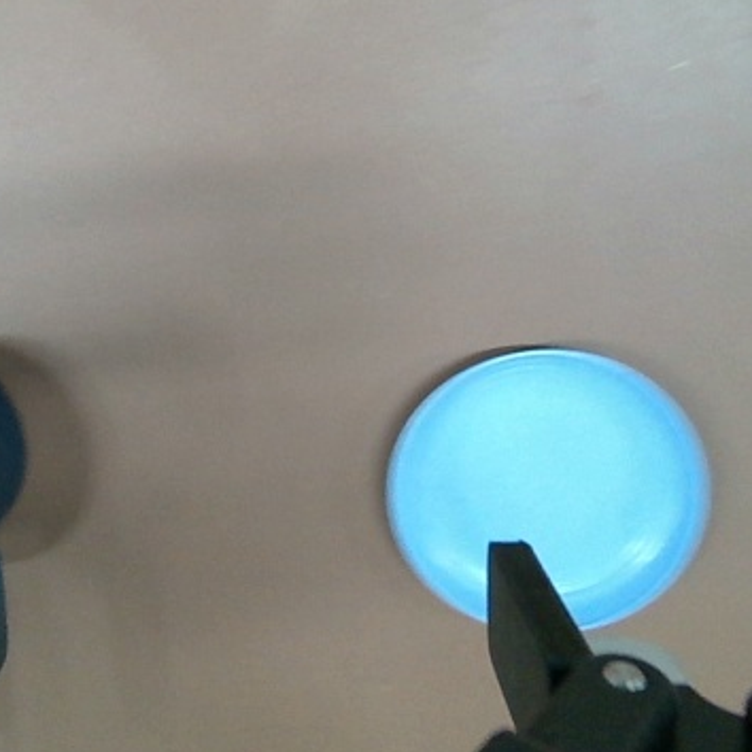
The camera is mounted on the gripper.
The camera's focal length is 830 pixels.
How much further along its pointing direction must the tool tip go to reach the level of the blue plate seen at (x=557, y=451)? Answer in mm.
Approximately 370 mm.

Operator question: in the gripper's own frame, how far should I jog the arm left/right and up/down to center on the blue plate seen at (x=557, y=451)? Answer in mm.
185 mm right; 113 mm down.

